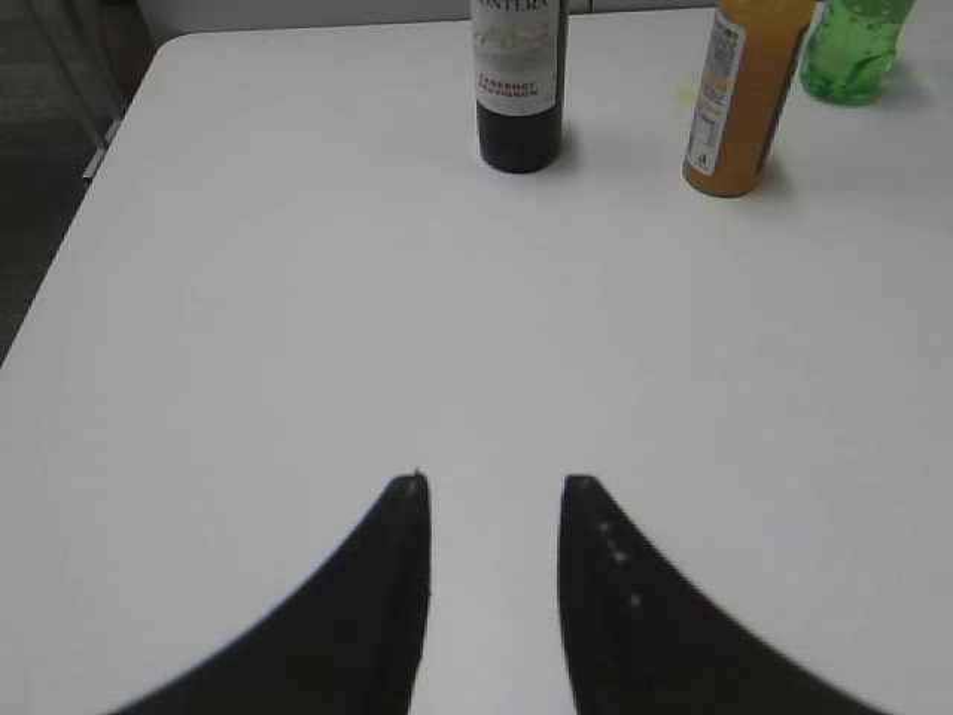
Seen from the wrist camera, the juice bottle at (755, 33) is offset from the fingertips by 15cm right.
Relative to the gripper's fingertips, the dark wine bottle at (517, 33) is positioned 2cm right, 9cm up and 37cm forward.
In the wrist camera frame, the gripper points at the juice bottle at (755, 33) by going up.
Along the gripper's pointing direction, the juice bottle at (755, 33) lies ahead of the fingertips by 34cm.
